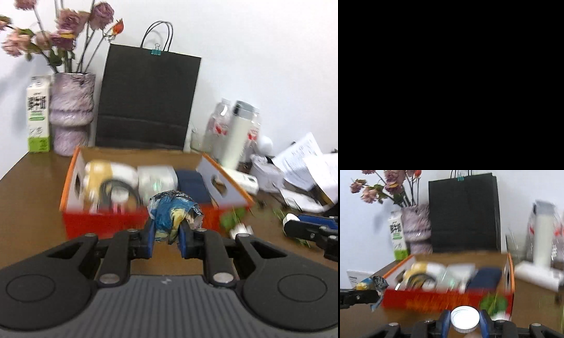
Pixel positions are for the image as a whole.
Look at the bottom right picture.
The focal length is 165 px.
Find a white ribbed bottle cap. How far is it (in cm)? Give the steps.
Pixel: (465, 319)
Edges: (464, 305), (464, 333)
Apparent span = 333 - 305 = 28 px
Actual span ~ 2.2 cm
Depth = focal length * actual span / apparent span = 165 * 2.2 / 28 = 13.0 cm
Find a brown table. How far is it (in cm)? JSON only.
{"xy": [531, 314], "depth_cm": 33.0}
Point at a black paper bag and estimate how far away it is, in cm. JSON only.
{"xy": [464, 213], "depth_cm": 53.5}
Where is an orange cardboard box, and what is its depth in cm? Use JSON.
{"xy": [442, 299], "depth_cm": 32.7}
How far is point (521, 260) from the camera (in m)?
0.537
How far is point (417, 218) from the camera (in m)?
0.593
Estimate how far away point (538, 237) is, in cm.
45.3
